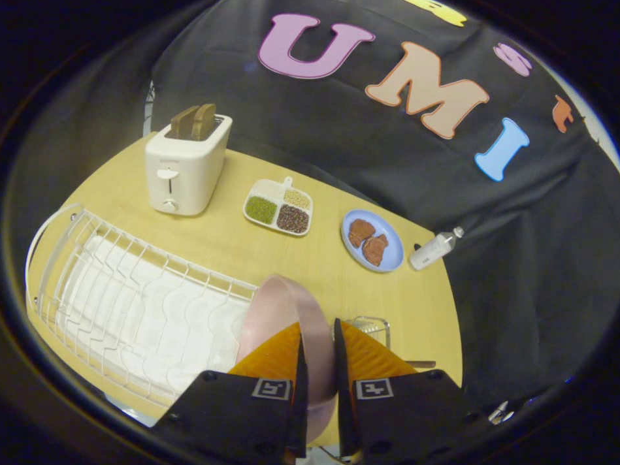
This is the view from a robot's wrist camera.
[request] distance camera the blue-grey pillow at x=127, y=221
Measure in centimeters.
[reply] Not in view.
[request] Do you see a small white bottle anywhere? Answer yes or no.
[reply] Yes.
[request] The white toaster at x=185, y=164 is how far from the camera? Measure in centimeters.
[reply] 29.7
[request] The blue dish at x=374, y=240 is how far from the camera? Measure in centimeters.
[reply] 54.6
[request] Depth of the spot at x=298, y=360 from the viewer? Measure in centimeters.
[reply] 9.0
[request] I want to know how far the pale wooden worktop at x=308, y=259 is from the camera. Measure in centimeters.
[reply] 44.5
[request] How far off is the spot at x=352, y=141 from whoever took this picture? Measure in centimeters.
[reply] 64.0
